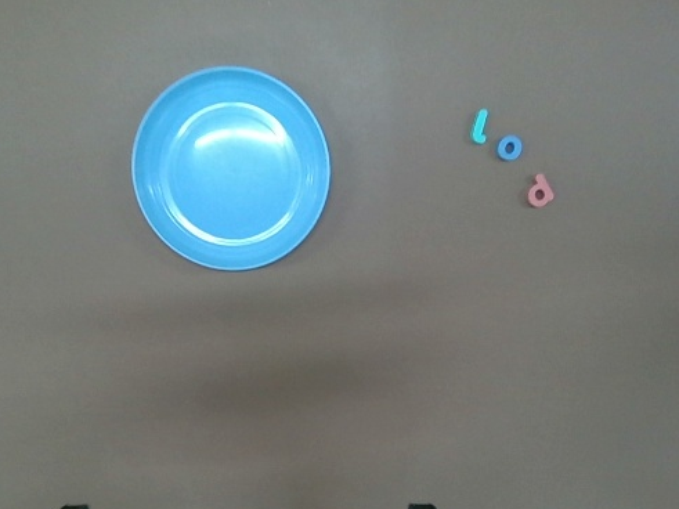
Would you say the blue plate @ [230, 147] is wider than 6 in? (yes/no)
Yes
